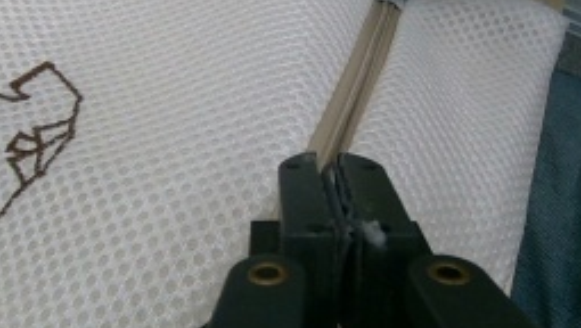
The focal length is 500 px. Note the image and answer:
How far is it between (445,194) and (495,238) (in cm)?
2.1

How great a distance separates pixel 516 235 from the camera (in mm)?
168

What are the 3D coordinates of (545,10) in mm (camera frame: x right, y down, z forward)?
(105, -63, 203)

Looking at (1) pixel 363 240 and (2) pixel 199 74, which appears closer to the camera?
(1) pixel 363 240

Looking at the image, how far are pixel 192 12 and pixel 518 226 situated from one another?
142mm

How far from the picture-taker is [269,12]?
0.193 meters

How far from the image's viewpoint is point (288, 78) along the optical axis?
17.9 centimetres

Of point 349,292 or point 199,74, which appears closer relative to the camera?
point 349,292

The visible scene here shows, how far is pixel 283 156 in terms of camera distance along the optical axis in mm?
163

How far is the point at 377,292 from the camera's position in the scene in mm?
78

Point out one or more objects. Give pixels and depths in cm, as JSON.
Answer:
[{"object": "zipper", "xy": [363, 67], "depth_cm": 18.7}]

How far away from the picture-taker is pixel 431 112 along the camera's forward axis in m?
0.180

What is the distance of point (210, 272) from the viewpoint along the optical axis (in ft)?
0.454

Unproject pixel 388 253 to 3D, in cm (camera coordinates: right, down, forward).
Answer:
(1.5, 1.4, 7.8)

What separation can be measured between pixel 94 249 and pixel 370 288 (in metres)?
0.093

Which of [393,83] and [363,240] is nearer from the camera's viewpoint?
[363,240]

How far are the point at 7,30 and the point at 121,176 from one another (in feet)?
0.231

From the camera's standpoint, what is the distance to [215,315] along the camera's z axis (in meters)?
0.064
